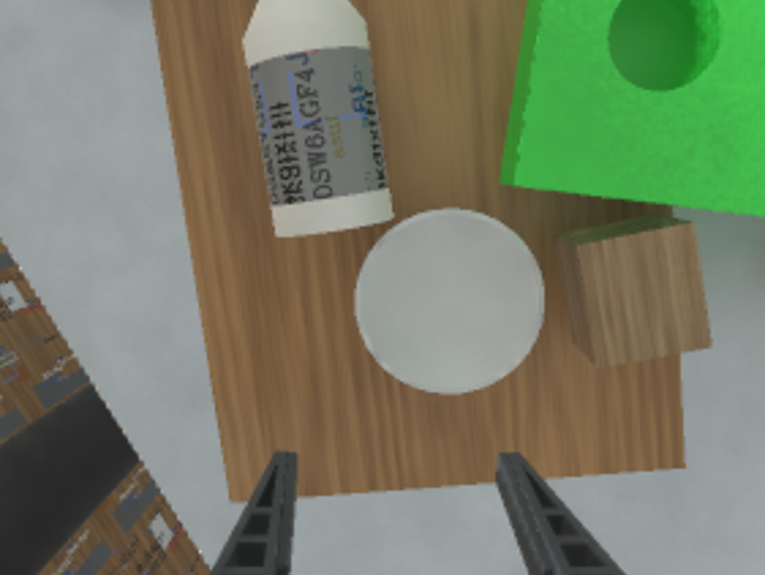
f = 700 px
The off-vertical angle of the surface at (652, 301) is 90°.
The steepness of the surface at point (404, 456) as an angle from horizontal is 0°.
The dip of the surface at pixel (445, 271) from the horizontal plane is 0°.
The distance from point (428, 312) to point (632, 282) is 10.6 cm.
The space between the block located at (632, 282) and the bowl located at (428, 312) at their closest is 1.2 cm.
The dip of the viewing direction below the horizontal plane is 80°.
